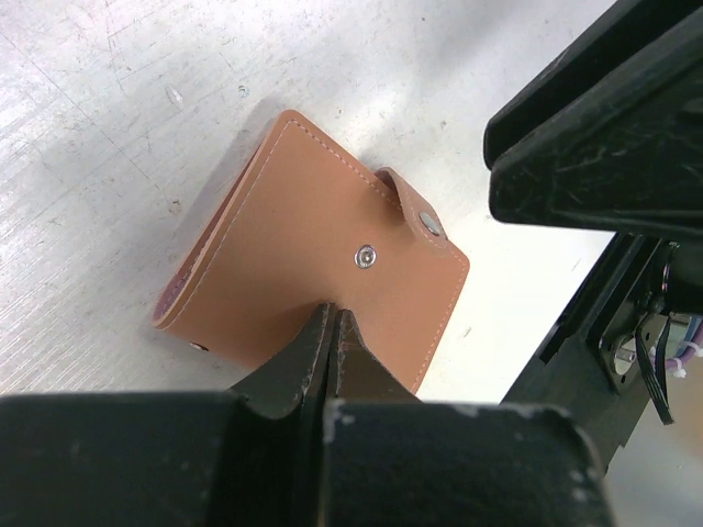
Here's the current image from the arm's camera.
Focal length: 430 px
Would you say the spot at pixel column 631, row 407 lies more than 80 centimetres from where the camera is?
no
The spot at pixel column 478, row 327 — depth in centimetres?
Roughly 22.1 centimetres.
what is the distance from camera to the spot at pixel column 424, row 367 minus the distance to the spot at pixel column 345, row 391
Use centimetres.
The spot at pixel column 424, row 367 is 9.9 centimetres farther back.
Would you say the spot at pixel column 255, row 378 or the spot at pixel column 290, row 34 is farther from the camera?
That would be the spot at pixel column 290, row 34.
What's the range from the camera to the spot at pixel column 479, row 240 in centimetres?
The spot at pixel column 479, row 240 sits about 21.0 centimetres away.
Find the real distance, not the image one, between the spot at pixel column 424, row 367 and the spot at pixel column 290, row 34. Use centimetres.
About 13.4 centimetres, straight-line.
What's the length of the vector from the spot at pixel column 255, row 378 to the spot at pixel column 631, row 407 in centimetres?
Best guess: 35.1 centimetres.
